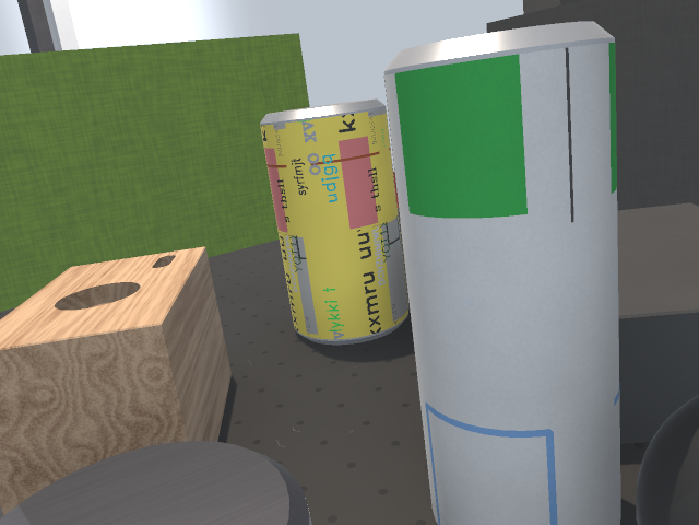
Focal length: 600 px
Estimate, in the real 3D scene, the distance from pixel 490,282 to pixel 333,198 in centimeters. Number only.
16.8

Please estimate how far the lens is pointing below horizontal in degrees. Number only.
15

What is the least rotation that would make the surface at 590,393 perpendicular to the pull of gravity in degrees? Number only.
90

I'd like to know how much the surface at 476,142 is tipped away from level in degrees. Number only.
90

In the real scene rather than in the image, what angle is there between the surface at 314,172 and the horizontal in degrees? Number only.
90

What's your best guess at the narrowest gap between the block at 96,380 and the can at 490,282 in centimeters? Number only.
7.7

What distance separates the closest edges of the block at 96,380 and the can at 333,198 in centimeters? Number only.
4.5

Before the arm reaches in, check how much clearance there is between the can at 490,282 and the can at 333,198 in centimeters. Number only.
11.9

